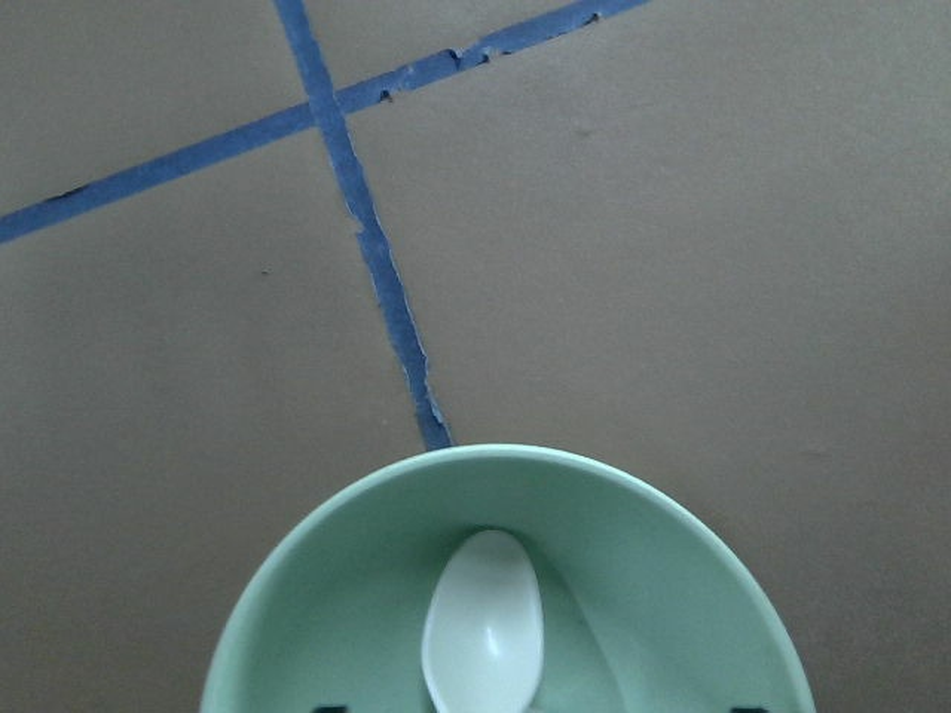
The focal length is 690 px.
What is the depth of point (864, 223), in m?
0.218
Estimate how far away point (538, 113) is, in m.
0.232
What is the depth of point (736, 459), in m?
0.209
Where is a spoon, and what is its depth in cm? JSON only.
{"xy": [483, 639], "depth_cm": 19.5}
